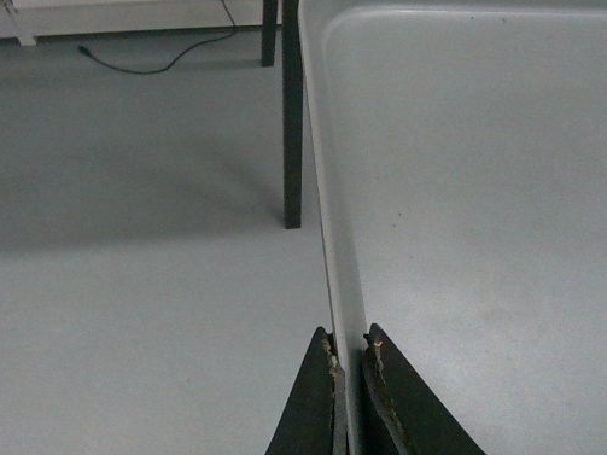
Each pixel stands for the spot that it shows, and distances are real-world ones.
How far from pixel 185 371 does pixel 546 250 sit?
0.900 metres

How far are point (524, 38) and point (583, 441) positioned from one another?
135mm

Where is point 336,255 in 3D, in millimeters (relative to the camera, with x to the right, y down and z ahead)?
(7, 6, 114)

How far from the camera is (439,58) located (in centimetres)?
16.3

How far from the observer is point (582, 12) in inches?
7.17

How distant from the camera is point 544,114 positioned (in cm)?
15.2

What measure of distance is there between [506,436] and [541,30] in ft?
0.475

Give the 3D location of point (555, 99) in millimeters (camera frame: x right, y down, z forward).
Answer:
(80, -41, 156)

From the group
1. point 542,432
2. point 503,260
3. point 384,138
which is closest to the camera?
point 542,432

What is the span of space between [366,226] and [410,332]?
0.030 meters

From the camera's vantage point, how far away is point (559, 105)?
6.09 inches

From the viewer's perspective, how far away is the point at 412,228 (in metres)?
0.124

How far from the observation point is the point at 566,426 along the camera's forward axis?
0.324 ft

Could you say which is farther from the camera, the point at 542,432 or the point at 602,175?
the point at 602,175

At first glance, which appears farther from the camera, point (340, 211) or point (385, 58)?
point (385, 58)

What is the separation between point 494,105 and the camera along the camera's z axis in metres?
0.152

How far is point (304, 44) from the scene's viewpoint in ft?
0.487

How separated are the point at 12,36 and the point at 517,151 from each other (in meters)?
1.669

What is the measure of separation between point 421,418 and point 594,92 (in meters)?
0.138

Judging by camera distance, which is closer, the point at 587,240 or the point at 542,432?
the point at 542,432

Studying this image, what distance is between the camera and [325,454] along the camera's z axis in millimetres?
65

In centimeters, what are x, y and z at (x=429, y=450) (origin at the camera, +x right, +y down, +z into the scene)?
(1.7, 3.1, 6.6)

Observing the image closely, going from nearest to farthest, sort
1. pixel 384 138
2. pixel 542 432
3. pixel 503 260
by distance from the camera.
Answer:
1. pixel 542 432
2. pixel 503 260
3. pixel 384 138
